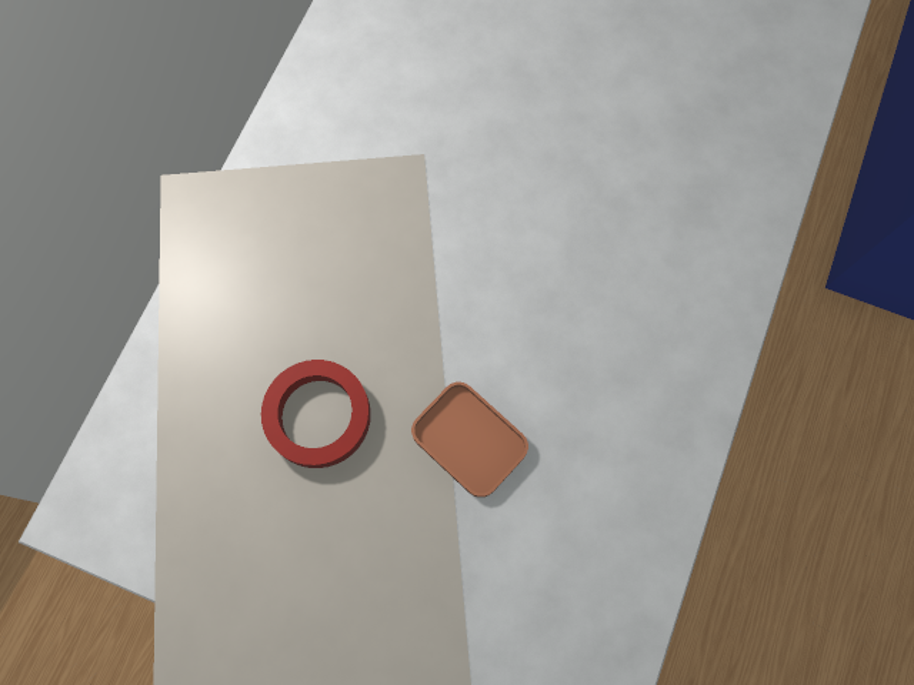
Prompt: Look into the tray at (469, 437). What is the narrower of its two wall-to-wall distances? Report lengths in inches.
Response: 3

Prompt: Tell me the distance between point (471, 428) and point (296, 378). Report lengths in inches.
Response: 7

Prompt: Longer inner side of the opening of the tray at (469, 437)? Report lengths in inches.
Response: 4

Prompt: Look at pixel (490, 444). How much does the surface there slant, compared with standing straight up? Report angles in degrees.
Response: 90

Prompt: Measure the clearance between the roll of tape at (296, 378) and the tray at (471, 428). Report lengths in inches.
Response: 2

